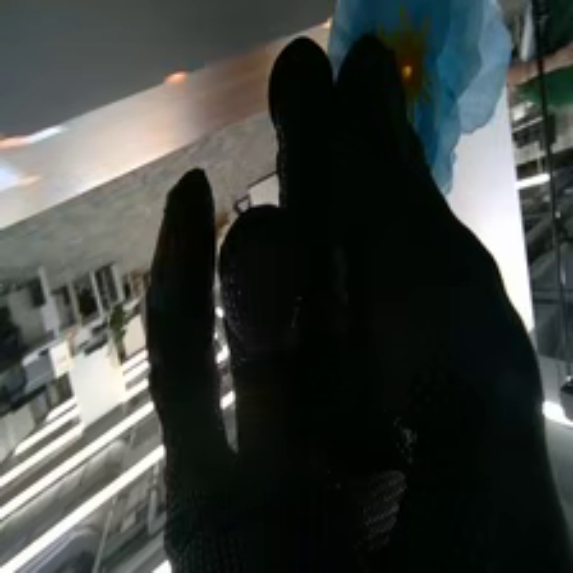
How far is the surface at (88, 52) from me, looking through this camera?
16.7 cm.
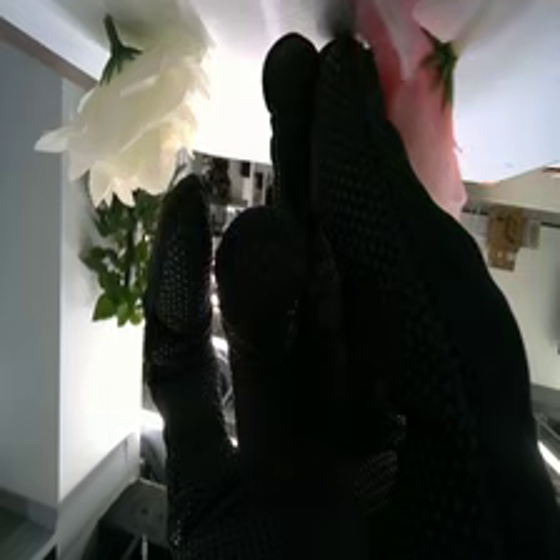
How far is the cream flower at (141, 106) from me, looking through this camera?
12.4 cm.
